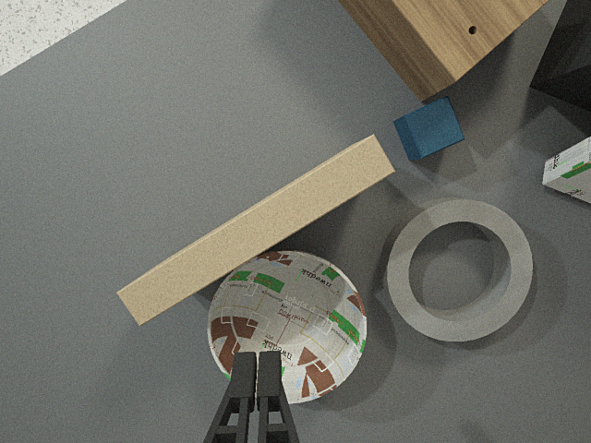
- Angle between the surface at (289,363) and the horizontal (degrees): 46 degrees
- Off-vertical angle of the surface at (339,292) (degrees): 39 degrees
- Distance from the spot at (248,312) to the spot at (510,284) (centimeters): 19.9 centimetres
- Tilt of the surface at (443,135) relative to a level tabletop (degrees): 0 degrees
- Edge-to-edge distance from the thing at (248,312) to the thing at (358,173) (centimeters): 0.5 centimetres
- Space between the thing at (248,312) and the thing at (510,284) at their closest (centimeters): 2.5 centimetres
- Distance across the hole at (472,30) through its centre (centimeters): 0.5 centimetres
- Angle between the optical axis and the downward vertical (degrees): 7 degrees
